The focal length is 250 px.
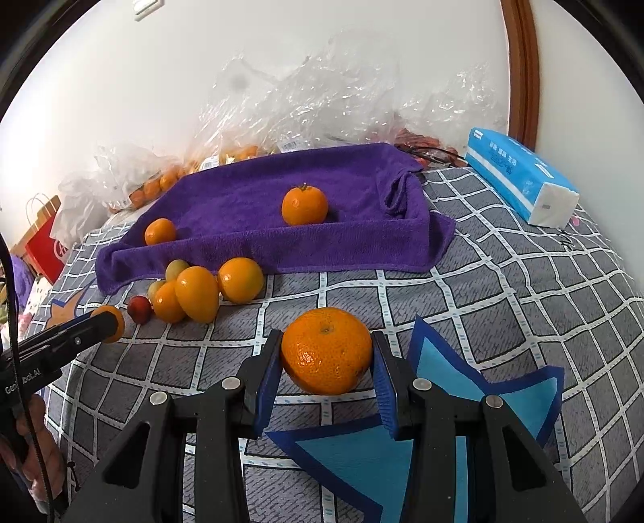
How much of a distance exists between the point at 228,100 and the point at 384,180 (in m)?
0.326

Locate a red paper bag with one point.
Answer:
(46,246)

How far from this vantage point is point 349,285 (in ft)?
0.566

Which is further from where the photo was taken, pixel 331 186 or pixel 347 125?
pixel 347 125

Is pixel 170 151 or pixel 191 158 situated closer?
pixel 191 158

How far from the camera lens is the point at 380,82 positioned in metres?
0.249

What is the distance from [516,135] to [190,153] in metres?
0.705

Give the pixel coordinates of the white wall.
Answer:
[282, 49]

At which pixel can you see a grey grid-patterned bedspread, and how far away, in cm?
(503, 289), 13.4 cm

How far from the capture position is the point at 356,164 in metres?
0.317

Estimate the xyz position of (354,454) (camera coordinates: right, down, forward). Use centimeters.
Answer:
(1.3, 8.2, 9.1)

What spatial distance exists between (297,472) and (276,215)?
23.1cm

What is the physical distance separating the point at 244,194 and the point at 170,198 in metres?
0.119

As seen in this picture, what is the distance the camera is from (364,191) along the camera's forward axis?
0.268 m

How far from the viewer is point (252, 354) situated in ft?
0.471

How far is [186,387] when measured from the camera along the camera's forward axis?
12.8 centimetres

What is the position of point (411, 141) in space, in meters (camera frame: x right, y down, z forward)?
(0.134, -0.210, 0.335)

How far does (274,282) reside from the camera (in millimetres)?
190

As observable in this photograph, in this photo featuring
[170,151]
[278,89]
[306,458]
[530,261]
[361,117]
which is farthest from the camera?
[170,151]

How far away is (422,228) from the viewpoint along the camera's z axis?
0.164 metres
